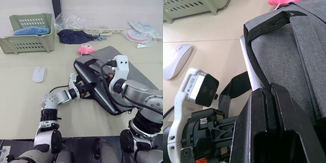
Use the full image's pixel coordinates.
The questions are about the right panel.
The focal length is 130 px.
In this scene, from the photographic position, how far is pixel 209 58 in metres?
0.32

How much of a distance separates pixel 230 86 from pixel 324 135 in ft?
0.54

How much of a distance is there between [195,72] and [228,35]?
0.20 m

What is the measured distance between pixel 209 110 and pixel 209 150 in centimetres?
4.3

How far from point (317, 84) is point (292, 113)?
1.50 inches

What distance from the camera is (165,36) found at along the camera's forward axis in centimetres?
47.0

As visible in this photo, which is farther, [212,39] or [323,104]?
[212,39]

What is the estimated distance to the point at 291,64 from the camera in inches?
4.31

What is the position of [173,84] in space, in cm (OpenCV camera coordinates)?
(-16.6, 0.8, 32.0)

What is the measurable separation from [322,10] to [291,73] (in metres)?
0.11

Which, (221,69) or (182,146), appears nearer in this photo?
(182,146)

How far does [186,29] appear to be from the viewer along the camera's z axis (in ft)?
1.44

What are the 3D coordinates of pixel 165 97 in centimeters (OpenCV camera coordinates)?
(-17.5, 3.5, 30.6)

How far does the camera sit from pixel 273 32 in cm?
13.2

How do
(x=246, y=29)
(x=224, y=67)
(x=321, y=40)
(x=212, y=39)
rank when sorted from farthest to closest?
1. (x=212, y=39)
2. (x=224, y=67)
3. (x=246, y=29)
4. (x=321, y=40)

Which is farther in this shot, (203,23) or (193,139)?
(203,23)

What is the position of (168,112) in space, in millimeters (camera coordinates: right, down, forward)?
(-155, 62, 278)

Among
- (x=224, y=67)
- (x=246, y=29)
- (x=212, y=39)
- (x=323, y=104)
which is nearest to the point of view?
(x=323, y=104)

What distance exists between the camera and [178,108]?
6.05 inches

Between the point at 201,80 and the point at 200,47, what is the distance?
22.4cm

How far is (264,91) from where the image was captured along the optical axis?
0.269 ft

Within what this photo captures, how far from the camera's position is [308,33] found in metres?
0.12

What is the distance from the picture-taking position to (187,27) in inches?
17.45
